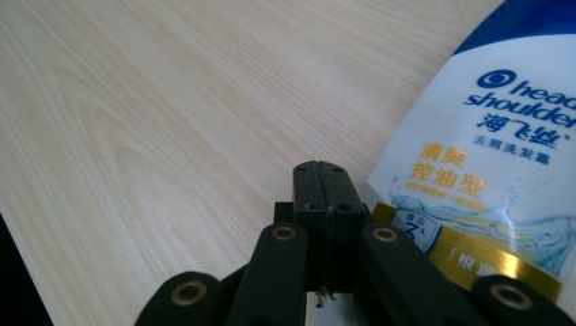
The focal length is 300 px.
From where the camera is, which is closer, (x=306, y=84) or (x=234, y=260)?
(x=234, y=260)

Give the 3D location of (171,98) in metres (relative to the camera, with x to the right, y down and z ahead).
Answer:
(-0.064, -0.036, 0.163)

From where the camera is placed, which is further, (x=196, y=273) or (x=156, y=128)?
(x=156, y=128)

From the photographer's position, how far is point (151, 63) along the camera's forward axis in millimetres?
175

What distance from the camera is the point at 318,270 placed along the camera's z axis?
0.257ft

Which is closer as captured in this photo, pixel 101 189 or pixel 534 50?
pixel 534 50

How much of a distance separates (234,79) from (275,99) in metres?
0.028

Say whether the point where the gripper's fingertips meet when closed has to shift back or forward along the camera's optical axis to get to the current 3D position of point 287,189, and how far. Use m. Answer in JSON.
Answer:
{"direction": "forward", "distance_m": 0.020}

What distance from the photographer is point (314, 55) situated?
15.4cm

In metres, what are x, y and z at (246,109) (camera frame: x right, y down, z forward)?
(-0.021, -0.028, 0.151)

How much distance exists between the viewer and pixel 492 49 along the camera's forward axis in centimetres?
10.0

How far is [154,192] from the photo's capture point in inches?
5.74

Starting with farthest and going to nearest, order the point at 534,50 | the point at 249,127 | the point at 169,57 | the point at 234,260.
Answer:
the point at 169,57 → the point at 249,127 → the point at 234,260 → the point at 534,50

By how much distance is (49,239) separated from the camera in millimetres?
149

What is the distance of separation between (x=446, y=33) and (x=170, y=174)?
15.2 centimetres

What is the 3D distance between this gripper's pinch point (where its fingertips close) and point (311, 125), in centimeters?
3.9

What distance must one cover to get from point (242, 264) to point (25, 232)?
0.398ft

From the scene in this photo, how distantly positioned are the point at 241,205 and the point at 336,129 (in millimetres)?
56

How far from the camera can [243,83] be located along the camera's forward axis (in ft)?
0.514

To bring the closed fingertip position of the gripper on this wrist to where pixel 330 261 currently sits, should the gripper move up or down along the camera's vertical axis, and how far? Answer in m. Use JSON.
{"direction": "down", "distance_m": 0.017}

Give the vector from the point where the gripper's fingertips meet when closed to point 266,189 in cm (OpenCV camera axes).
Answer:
(-1.8, 0.3, 2.2)

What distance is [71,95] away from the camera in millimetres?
180

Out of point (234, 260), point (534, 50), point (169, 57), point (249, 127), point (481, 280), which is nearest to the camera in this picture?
point (481, 280)

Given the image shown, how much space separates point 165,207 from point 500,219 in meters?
0.134

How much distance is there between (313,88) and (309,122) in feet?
0.062

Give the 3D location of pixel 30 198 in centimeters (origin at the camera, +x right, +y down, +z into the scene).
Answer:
(-14.0, 1.9, 16.0)

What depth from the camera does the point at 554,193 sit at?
3.23 inches
